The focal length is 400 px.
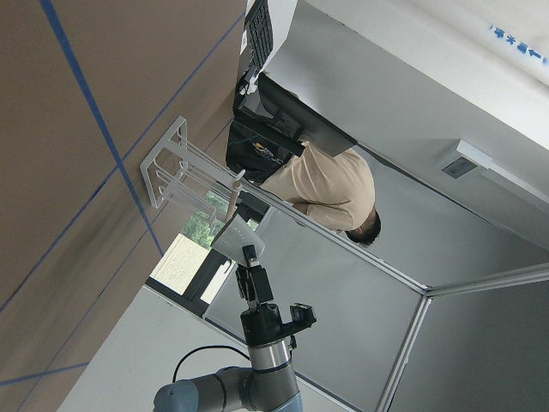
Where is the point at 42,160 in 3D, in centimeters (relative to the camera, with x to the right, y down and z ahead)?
(-26.1, -5.4, 44.8)

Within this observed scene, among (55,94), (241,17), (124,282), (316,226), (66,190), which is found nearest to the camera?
(55,94)

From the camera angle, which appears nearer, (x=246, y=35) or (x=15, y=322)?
(x=15, y=322)

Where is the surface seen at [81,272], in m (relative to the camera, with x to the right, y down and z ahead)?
(-0.365, 0.121, 0.754)

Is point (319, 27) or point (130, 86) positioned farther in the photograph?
point (319, 27)

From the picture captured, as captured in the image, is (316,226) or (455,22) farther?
(455,22)

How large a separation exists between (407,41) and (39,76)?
7.565 feet

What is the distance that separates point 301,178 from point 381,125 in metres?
1.29

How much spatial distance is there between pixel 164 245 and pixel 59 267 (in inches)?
25.86

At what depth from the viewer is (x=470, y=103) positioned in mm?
2268

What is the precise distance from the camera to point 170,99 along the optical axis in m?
0.69

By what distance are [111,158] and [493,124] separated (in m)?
2.32

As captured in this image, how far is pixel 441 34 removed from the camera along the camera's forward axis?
2314 mm

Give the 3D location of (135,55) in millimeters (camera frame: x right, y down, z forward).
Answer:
(-176, -194, 506)

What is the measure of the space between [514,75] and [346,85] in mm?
980

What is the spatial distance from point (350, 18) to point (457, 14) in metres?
0.60

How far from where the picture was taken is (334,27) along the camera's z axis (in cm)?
230.4

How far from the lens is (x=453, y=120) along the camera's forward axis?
2.44 meters

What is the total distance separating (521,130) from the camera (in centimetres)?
225.9

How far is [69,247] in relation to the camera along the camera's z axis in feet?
2.10

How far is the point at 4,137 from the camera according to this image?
0.37 metres

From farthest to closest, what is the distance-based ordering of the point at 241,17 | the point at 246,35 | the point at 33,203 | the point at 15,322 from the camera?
the point at 246,35 > the point at 241,17 > the point at 15,322 > the point at 33,203

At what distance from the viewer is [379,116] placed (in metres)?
2.76
